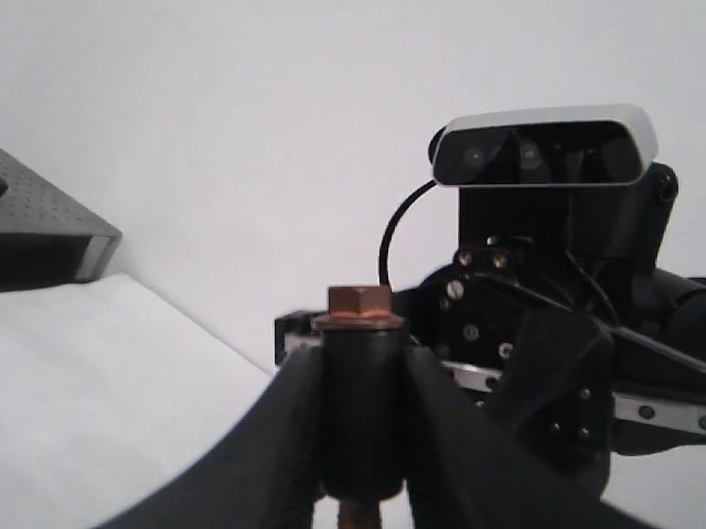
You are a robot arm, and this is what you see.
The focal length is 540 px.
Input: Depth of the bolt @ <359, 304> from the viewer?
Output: 11 cm
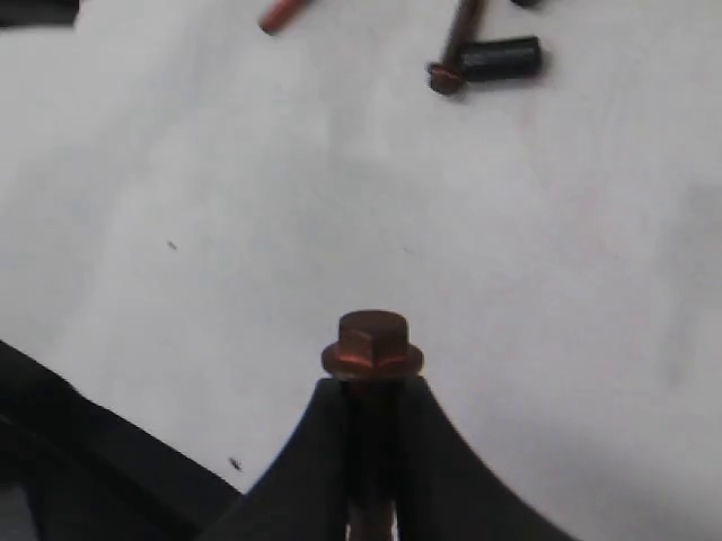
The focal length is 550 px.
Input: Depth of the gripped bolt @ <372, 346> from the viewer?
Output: 10 cm
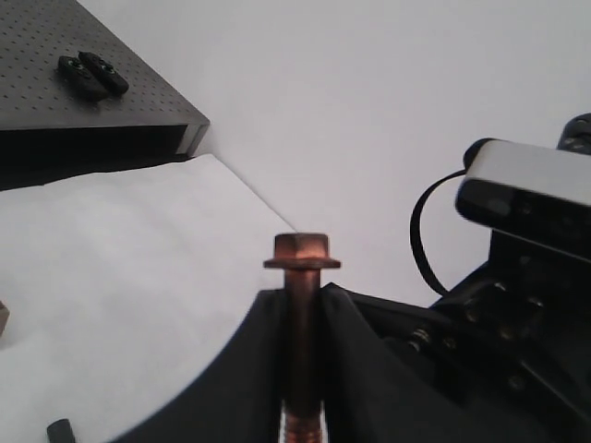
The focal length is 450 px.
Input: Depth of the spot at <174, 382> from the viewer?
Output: 49 cm
